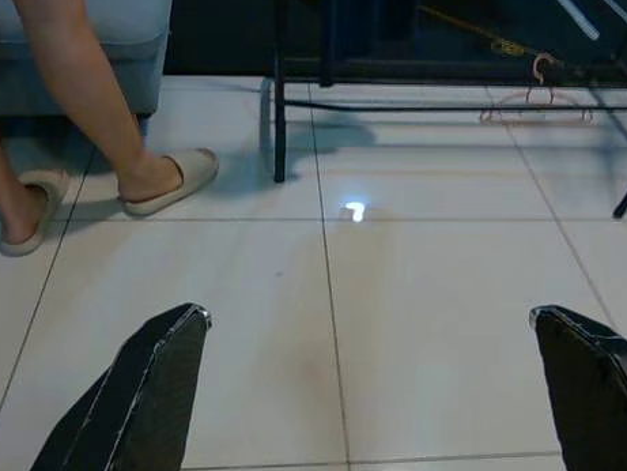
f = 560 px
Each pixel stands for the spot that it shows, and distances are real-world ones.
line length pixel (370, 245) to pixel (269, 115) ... 502 mm
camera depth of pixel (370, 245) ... 1120 mm
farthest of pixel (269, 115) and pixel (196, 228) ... pixel (269, 115)
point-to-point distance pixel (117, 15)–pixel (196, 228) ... 420 mm
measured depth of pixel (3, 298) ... 984 mm
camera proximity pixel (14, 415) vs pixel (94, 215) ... pixel (14, 415)
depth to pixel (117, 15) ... 1059 mm
